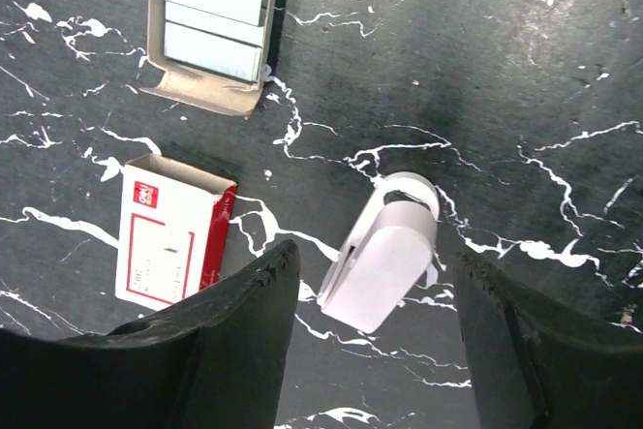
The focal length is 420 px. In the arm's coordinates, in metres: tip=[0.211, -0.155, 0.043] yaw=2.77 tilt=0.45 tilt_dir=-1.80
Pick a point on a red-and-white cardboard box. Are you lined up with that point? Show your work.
Red-and-white cardboard box: at (176, 199)
Spot straight below the gripper: (375, 250)
Gap right in the image: about -0.079 m
Gap up in the image: about 0.010 m
Image right, in the arm's axes = (cos(yaw), sin(yaw)) = (cos(2.77), sin(2.77)) = (-0.932, 0.363)
Image up, in the arm's axes = (-sin(yaw), cos(yaw)) = (-0.363, -0.932)
Move = gap right * image right + gap up * image up = -0.079 * (-0.932, 0.363) + 0.010 * (-0.363, -0.932) = (0.070, -0.038) m
Goal = tip + move = (0.211, -0.155) + (0.070, -0.038) = (0.281, -0.193) m
Distance to move = sqrt(0.070^2 + (-0.038)^2) = 0.080 m
Lined up (within 0.02 m)? 0.080 >= 0.02, so no
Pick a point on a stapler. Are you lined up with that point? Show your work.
Stapler: at (387, 250)
Spot straight below the gripper: (375, 250)
Gap right in the image: about 0.005 m
Gap up in the image: about 0.005 m
Image right, in the arm's axes = (cos(yaw), sin(yaw)) = (cos(2.77), sin(2.77)) = (-0.932, 0.363)
Image up, in the arm's axes = (-sin(yaw), cos(yaw)) = (-0.363, -0.932)
Move = gap right * image right + gap up * image up = 0.005 * (-0.932, 0.363) + 0.005 * (-0.363, -0.932) = (-0.006, -0.003) m
Goal = tip + move = (0.211, -0.155) + (-0.006, -0.003) = (0.205, -0.158) m
Distance to move = sqrt((-0.006)^2 + (-0.003)^2) = 0.007 m
Lined up (within 0.02 m)? 0.007 < 0.02, so yes
